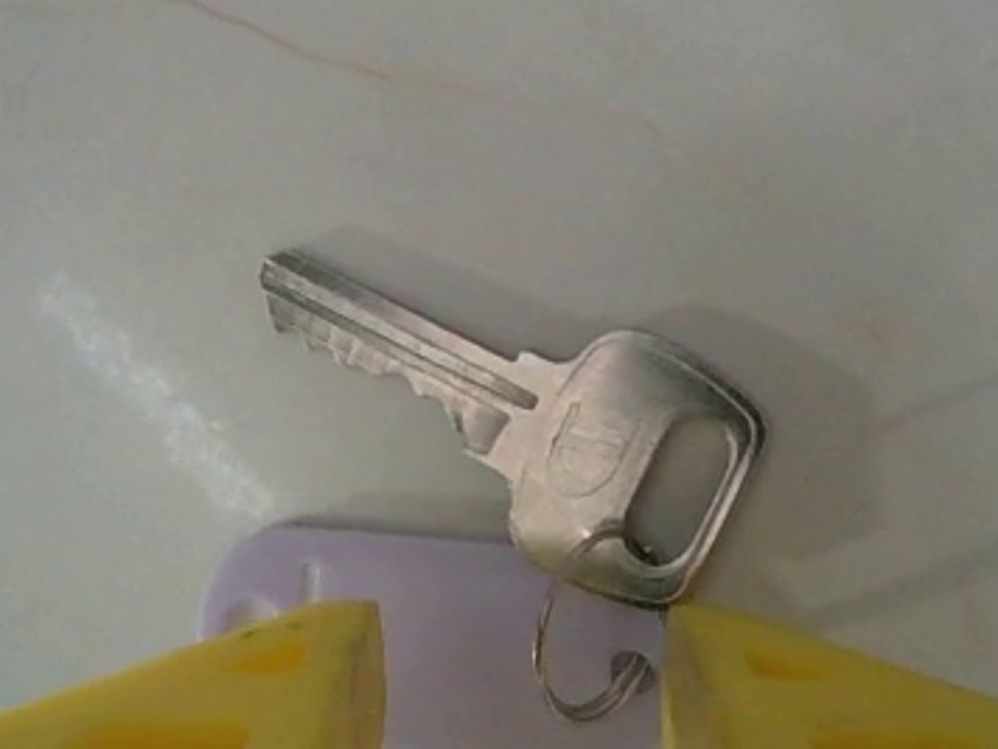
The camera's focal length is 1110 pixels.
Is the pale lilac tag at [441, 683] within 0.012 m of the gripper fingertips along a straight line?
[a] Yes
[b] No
[b]
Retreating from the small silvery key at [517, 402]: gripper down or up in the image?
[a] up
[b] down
[b]
